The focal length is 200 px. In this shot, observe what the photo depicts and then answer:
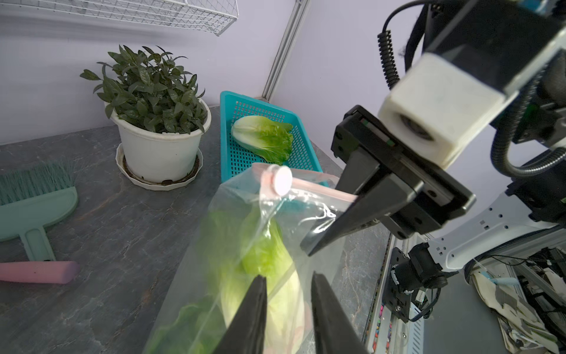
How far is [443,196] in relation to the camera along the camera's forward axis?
0.129 meters

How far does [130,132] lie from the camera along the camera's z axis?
313 mm

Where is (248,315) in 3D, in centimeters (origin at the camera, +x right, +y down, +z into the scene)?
(-1.3, 4.6, 6.9)

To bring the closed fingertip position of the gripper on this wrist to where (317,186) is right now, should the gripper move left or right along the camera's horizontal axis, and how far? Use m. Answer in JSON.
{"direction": "right", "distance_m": 0.020}

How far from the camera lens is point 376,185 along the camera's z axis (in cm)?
13.2

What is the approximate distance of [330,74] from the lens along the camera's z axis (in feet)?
2.466

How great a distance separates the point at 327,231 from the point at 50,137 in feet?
1.828

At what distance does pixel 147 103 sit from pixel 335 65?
633mm

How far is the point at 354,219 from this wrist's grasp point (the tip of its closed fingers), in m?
0.060

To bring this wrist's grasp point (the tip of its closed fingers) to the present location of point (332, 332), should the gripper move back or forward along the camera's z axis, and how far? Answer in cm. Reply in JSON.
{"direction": "back", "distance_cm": 3.2}

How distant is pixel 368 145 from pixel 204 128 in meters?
0.323

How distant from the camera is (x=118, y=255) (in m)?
0.322

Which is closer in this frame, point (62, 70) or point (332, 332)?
point (332, 332)

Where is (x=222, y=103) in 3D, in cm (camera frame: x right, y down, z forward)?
(-16.6, -17.6, 52.5)

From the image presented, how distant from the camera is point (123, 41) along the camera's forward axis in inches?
15.86

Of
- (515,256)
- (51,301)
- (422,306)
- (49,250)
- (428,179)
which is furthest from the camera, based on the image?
(515,256)

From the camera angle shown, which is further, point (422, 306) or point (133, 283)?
point (422, 306)

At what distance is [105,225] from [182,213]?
0.390 feet

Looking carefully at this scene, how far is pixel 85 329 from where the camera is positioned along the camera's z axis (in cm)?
26.1

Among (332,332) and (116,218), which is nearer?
(332,332)

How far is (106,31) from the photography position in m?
0.374

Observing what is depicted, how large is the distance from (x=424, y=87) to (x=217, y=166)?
51.1 centimetres

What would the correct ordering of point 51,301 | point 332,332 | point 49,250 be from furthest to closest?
point 49,250 > point 51,301 > point 332,332

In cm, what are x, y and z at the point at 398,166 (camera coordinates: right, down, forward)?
(7.5, -0.5, 13.2)

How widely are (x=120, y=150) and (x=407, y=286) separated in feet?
2.378

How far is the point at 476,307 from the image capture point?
2.044 feet

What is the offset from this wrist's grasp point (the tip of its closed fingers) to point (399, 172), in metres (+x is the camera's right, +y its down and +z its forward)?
(0.075, -0.052, 0.036)
